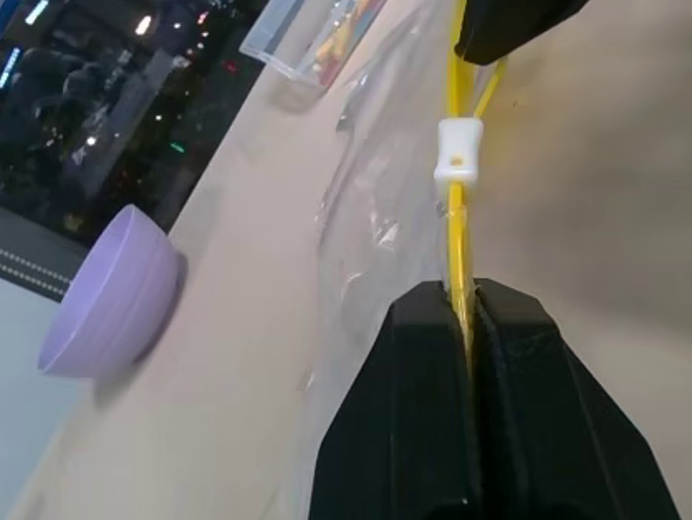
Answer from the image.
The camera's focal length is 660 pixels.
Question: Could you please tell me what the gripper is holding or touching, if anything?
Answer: The gripper is holding the yellow strip along the edge of a clear plastic bag.

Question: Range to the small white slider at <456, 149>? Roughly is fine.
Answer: 11cm.

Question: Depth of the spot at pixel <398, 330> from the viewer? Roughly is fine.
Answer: 8cm.

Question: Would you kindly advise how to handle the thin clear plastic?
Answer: Pull gently to avoid tearing it.

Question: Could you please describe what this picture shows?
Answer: A black gripper is working over a pale tabletop with a clear plastic bag, a purple bowl and a clear plastic container nearby, beside a dark window with lights in it.

